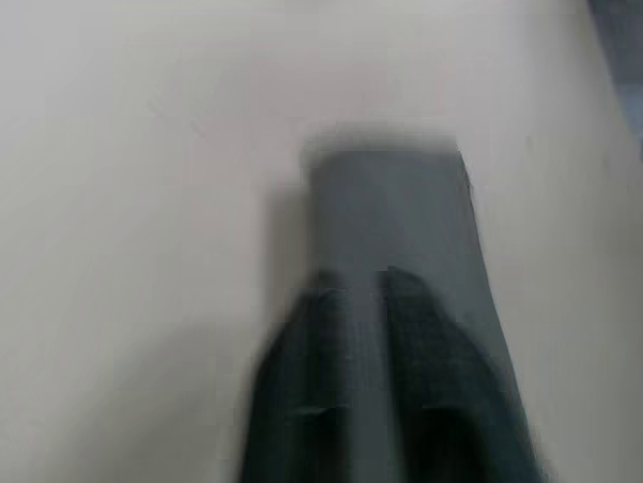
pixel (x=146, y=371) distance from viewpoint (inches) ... 5
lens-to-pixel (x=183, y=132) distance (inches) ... 6
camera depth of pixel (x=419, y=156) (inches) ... 6
